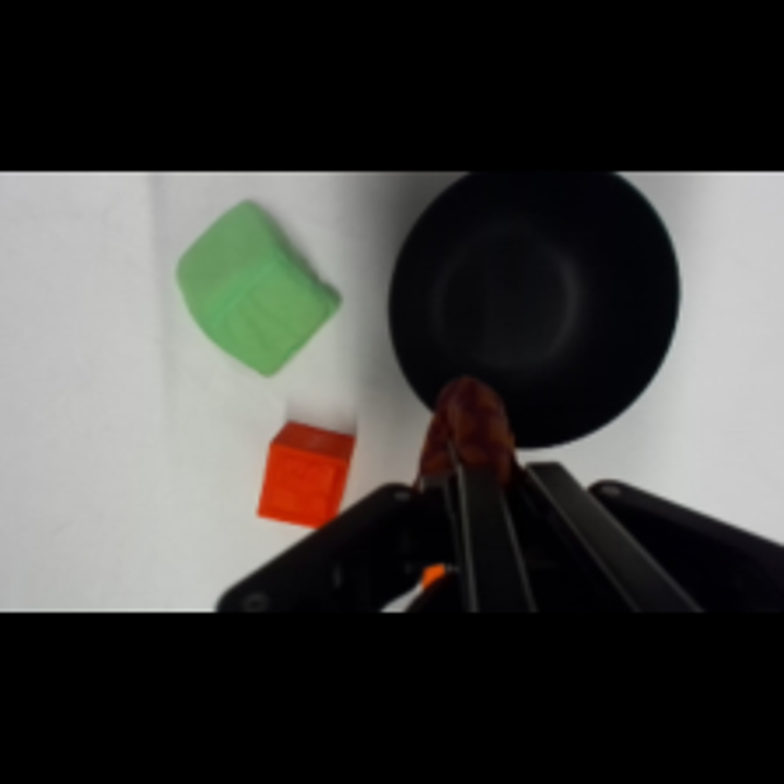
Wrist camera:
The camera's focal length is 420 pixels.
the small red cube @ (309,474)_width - 5.3 cm.
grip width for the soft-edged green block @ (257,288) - 10.5 cm.
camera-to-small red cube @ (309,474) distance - 29.4 cm.
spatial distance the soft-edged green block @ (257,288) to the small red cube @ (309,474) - 13.0 cm.
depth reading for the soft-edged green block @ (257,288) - 27.8 cm.
